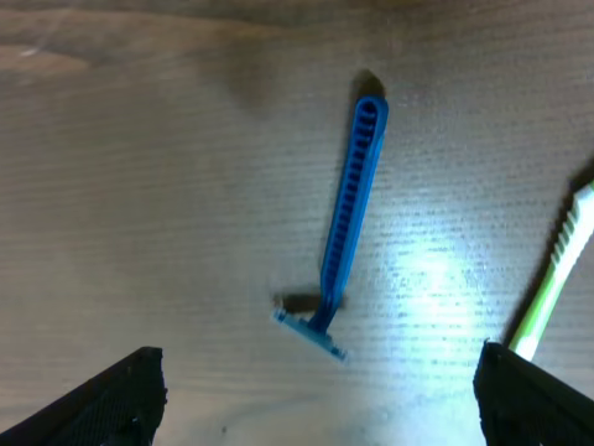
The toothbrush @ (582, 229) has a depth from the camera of 15.0cm.
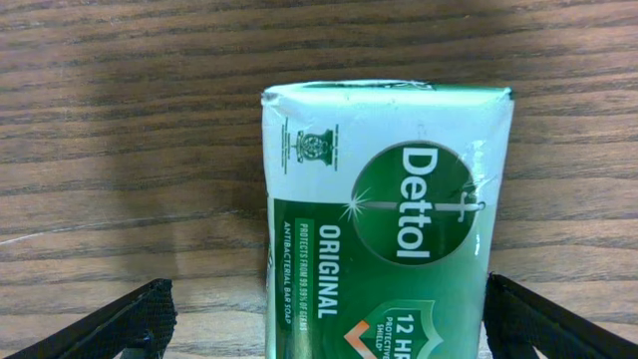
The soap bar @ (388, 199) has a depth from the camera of 6.9cm.
